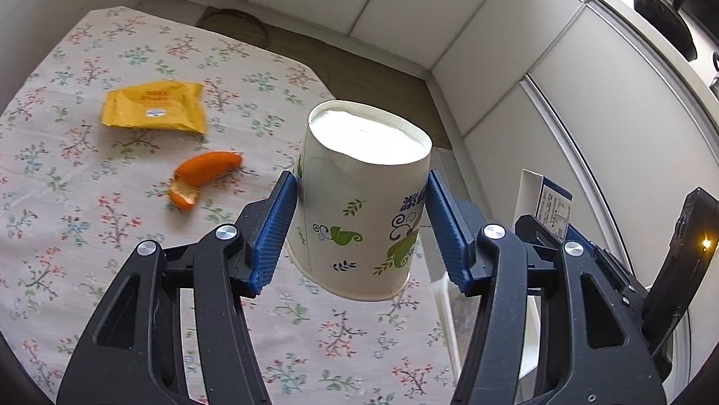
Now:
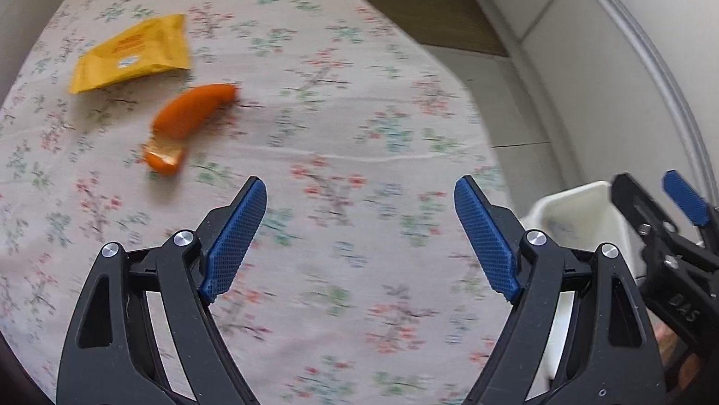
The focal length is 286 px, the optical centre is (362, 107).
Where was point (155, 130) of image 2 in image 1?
[177, 175]
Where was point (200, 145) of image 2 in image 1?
[210, 193]
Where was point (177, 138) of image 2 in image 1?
[194, 185]
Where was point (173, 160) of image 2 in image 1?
[191, 201]
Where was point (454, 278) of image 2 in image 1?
[381, 312]
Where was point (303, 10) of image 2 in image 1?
[291, 102]
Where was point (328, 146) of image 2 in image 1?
hidden
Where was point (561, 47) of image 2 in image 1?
[498, 146]
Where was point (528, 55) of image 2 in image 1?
[468, 150]
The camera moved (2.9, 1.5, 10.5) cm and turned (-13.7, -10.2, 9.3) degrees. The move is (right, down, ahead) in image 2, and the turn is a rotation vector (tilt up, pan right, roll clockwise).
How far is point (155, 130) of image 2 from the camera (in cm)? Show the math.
Same point in image 1: (177, 175)
Lens distortion: too large to triangulate
Depth ≈ 17.8 cm
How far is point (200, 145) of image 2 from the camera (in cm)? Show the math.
Same point in image 1: (210, 193)
Lens distortion: too large to triangulate
Depth ≈ 19.8 cm
